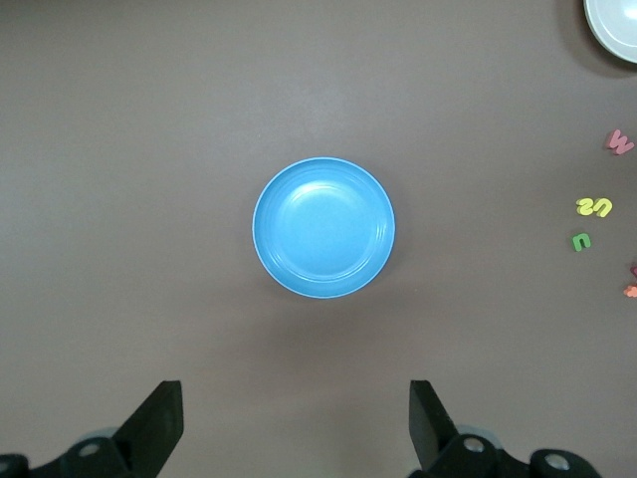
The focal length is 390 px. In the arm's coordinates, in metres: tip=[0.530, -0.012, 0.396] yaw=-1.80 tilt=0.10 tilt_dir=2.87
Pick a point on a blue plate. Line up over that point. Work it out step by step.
Blue plate: at (323, 228)
Spot straight below the gripper: (315, 234)
Error right in the picture ≈ 0.012 m
Error up in the picture ≈ 0.008 m
Picture right, in the arm's axes = (cos(yaw), sin(yaw)) = (cos(-1.80), sin(-1.80)) = (-0.227, -0.974)
Picture up, in the arm's axes = (-sin(yaw), cos(yaw)) = (0.974, -0.227)
Move = error right * picture right + error up * picture up = 0.012 * (-0.227, -0.974) + 0.008 * (0.974, -0.227) = (0.005, -0.014) m
New position = tip + move = (0.530, -0.012) + (0.005, -0.014) = (0.535, -0.026) m
Distance to move = sqrt(0.005^2 + (-0.014)^2) = 0.015 m
Lined up before the move (within 0.02 m)? 0.015 < 0.02, so yes
